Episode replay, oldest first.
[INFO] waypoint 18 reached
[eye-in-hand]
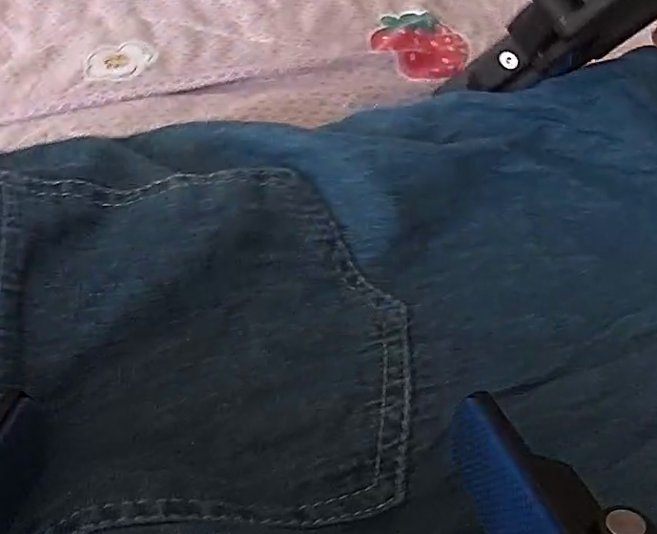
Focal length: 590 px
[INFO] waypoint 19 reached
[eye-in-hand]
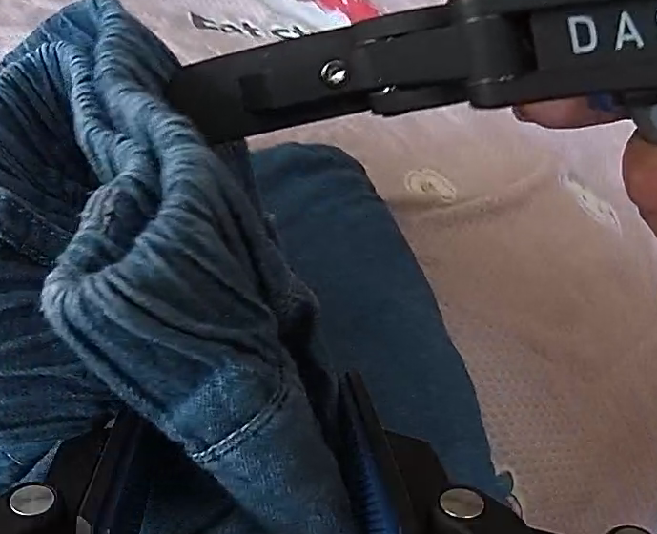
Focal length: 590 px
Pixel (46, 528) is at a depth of 7 cm.
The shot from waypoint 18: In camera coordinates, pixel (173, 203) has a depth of 14 cm.
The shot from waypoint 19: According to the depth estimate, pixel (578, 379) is 28 cm from the camera.
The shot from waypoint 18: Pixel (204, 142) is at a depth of 16 cm.
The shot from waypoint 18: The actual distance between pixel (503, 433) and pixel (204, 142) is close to 11 cm.
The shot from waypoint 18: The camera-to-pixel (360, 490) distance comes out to 12 cm.
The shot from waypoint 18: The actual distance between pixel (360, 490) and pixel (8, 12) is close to 30 cm.
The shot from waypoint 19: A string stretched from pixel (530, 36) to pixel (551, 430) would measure 21 cm.
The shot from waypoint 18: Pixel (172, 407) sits 12 cm from the camera.
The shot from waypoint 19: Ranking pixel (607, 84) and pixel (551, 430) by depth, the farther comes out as pixel (551, 430).
